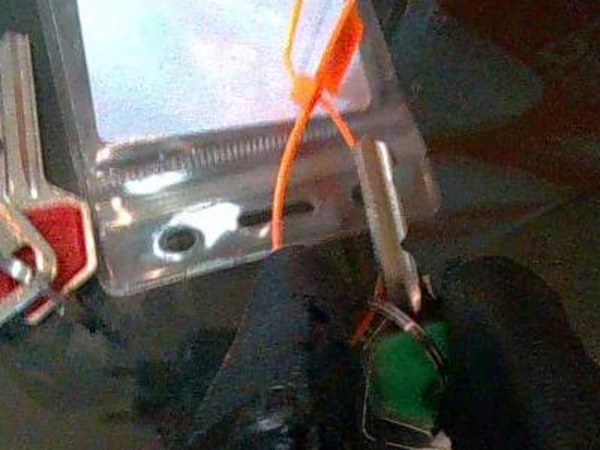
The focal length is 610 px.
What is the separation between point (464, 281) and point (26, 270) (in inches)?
2.71

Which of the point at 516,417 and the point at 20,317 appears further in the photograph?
the point at 20,317

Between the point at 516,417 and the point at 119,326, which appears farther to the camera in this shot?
the point at 119,326

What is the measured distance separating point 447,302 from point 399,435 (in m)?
0.022

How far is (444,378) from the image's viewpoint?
0.085 metres

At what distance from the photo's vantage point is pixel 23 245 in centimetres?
10.4

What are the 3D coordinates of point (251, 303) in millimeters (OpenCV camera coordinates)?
(-7, 12, 93)

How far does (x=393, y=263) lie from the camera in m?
0.097

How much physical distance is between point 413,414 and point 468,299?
0.069 ft

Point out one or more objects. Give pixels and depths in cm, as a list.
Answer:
- keys (398, 323): 9.1 cm

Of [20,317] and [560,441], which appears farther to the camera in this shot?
[20,317]

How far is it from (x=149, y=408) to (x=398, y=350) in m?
0.042

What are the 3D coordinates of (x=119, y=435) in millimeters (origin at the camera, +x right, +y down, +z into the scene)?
(-29, 34, 100)

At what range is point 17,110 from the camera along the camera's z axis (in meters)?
0.111

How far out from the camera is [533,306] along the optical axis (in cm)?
7.7

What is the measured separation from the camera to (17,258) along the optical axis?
0.105 m

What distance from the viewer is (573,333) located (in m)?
0.076

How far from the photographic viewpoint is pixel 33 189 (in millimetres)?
107
